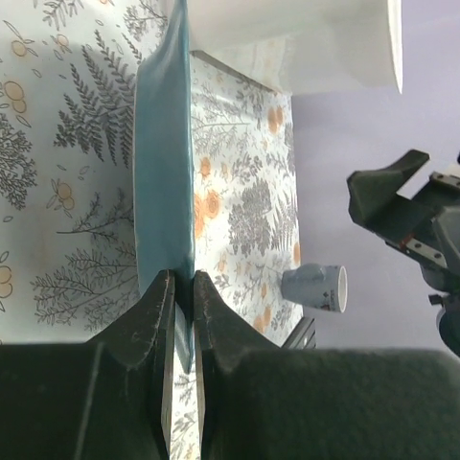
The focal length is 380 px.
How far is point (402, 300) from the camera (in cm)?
66.3
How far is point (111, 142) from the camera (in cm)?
25.9
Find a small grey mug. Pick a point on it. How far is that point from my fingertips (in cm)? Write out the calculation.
Where the fingertips would meet: pixel (184, 279), depth ≈ 14.9 cm
Small grey mug: pixel (317, 287), depth ≈ 54.2 cm
Forward = object depth − fingertip depth = 54.2 − 14.9 = 39.3 cm
Right of the fingertips ≈ 18.9 cm
Down from the fingertips ≈ 5.9 cm
Straight-line distance = √(forward² + right² + down²) = √(39.3² + 18.9² + 5.9²) = 44.0 cm
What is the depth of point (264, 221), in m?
0.53
